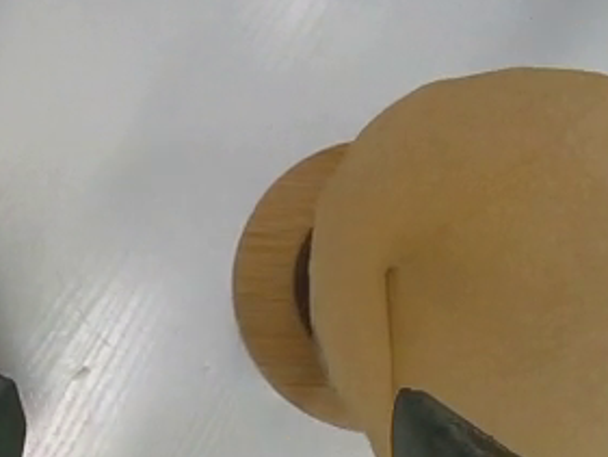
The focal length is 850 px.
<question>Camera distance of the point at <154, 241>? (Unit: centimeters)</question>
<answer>42.2 centimeters</answer>
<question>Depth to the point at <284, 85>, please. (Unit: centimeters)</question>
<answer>44.8 centimeters</answer>
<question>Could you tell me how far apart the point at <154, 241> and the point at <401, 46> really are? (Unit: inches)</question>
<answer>6.6 inches</answer>
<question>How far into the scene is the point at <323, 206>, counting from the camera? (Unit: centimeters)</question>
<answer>19.3 centimeters</answer>
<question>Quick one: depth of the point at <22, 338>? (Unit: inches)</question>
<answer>15.8 inches</answer>
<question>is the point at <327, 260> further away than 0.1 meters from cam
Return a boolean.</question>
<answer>true</answer>
